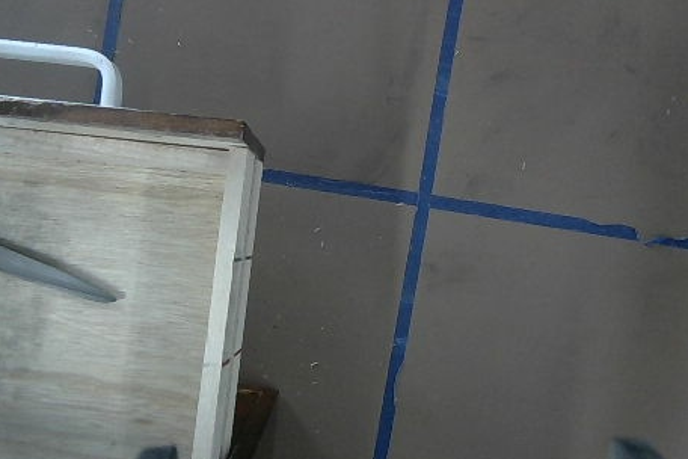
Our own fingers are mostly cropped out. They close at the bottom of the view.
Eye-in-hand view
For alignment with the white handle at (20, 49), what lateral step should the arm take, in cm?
left 18.0 cm
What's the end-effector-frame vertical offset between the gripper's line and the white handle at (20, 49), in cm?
up 11.8 cm
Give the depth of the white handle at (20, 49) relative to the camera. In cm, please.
roughly 36.7 cm
